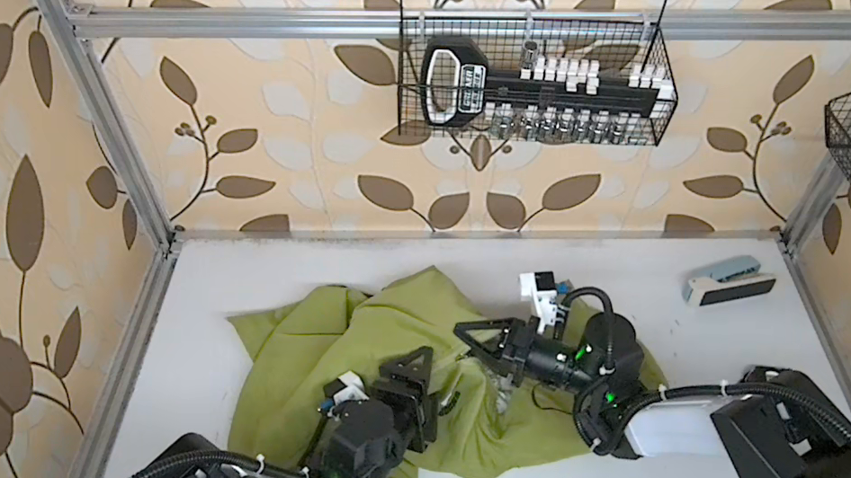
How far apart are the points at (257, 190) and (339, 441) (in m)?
0.643
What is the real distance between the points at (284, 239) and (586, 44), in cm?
62.7
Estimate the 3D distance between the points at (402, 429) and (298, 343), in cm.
28.8
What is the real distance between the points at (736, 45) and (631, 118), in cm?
24.8
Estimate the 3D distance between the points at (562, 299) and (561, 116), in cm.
25.0
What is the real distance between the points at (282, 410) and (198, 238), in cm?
49.0
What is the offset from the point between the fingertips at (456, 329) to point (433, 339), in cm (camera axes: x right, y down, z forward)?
-3.0, 1.4, 1.6
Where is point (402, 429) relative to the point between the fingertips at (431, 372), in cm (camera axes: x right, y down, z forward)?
-3.4, 5.8, -10.6
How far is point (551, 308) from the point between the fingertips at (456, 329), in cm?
12.7
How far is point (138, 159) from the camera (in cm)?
113.4
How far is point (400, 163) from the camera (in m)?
1.142
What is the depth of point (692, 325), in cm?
111.0
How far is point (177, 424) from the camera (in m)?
0.992
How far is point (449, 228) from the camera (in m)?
1.262
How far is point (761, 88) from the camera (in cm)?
103.4
